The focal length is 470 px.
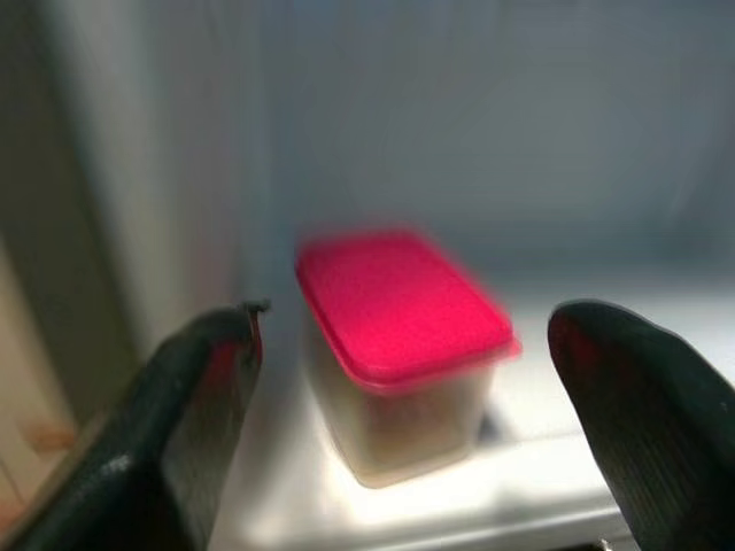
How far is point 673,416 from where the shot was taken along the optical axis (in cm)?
6.3

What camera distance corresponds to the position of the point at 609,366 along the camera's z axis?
0.077m

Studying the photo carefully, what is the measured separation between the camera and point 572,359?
0.089 metres

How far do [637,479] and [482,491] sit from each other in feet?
0.316

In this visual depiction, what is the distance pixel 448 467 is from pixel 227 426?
0.347ft

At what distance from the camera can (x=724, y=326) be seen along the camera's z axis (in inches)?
9.71

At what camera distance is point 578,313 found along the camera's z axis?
0.297 feet

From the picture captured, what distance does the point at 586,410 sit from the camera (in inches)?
3.30

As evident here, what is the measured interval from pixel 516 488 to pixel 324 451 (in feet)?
0.219

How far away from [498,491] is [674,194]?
26.4 centimetres

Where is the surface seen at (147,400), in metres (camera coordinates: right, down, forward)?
(-0.030, 0.017, 0.063)

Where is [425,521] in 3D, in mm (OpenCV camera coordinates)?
(19, 80, 149)

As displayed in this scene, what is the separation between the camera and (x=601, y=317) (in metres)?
0.085

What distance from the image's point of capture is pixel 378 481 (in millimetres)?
157

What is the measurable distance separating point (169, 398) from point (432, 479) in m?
0.121

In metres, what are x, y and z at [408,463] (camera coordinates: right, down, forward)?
(0.014, 0.066, 0.160)

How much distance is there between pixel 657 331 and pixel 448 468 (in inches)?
4.12

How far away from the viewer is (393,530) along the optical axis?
14.7 cm
